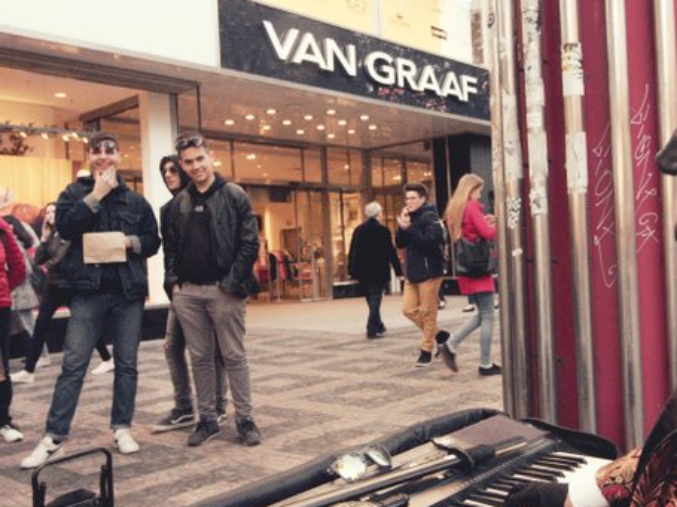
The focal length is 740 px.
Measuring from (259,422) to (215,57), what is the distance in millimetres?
7328

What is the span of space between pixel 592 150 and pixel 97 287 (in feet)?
11.2

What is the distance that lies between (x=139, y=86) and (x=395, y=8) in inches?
235

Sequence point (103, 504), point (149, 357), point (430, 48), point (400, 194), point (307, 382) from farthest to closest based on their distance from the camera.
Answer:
point (400, 194) → point (430, 48) → point (149, 357) → point (307, 382) → point (103, 504)

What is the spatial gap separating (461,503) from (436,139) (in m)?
17.4

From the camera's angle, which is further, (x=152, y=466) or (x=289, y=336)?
(x=289, y=336)

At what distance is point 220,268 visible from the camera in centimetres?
531

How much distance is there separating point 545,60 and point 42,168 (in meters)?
10.0

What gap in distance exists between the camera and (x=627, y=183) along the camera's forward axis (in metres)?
3.06

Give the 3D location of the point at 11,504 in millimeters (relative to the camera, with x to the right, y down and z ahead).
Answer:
(-1835, 1431, 4432)

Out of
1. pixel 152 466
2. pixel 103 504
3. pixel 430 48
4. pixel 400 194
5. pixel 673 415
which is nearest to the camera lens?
pixel 673 415

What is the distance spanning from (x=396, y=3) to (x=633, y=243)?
526 inches

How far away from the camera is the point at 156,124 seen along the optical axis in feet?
40.6

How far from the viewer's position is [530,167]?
11.0 ft

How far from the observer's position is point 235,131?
55.4ft

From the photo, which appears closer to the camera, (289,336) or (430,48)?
(289,336)

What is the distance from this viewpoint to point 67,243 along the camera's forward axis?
5.17 m

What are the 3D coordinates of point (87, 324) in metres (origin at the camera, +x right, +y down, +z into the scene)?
(-1.65, 0.48, 5.16)

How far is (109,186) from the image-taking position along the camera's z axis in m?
5.21

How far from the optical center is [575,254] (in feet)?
10.5

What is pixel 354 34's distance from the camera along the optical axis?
14.1 metres

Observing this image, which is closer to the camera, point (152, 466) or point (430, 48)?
point (152, 466)

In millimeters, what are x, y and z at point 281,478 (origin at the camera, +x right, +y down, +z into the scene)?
(-119, 499, 1662)
